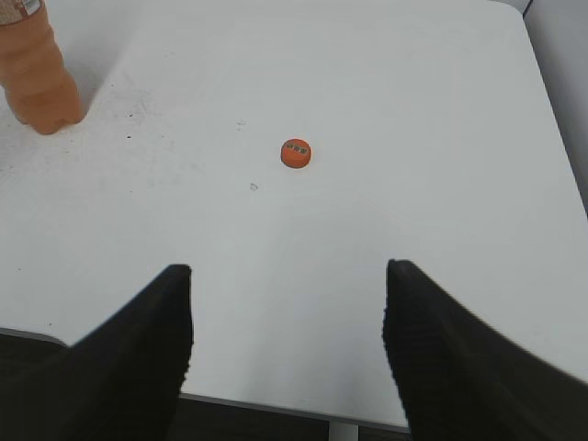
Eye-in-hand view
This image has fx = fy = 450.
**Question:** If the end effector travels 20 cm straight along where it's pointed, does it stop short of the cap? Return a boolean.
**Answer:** true

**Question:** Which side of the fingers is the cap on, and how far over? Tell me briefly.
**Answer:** It comes to 1.0 cm to the right.

